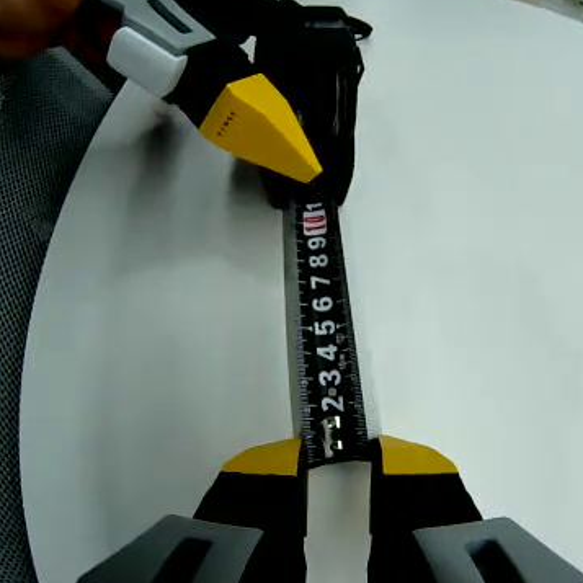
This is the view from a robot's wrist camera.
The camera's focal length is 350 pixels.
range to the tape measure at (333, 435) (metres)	0.106
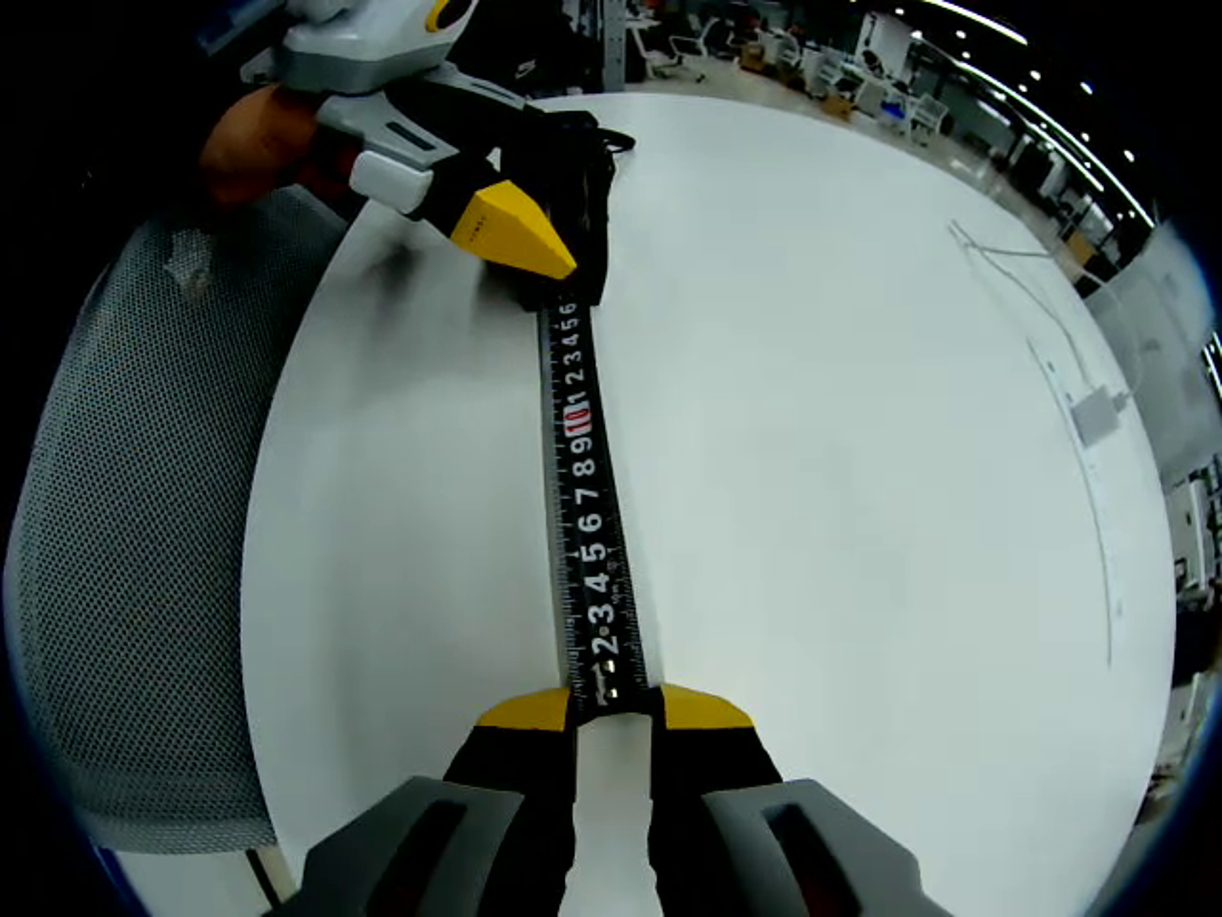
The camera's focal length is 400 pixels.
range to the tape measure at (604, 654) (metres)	0.110
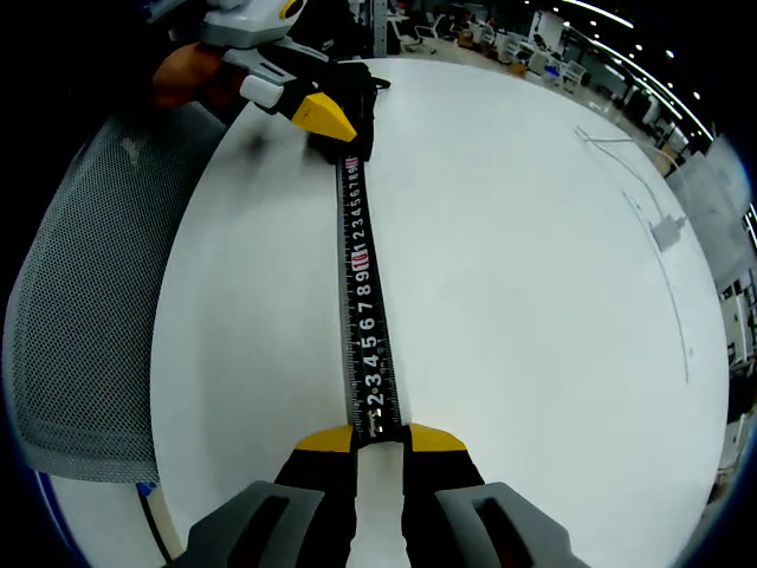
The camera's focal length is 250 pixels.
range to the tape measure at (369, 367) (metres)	0.117
